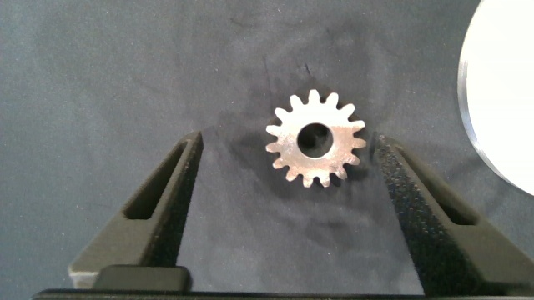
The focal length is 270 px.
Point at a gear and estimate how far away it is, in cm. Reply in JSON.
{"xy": [319, 134], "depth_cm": 12.9}
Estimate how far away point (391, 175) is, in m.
0.107
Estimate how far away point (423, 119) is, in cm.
13.1
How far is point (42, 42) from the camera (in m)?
0.137
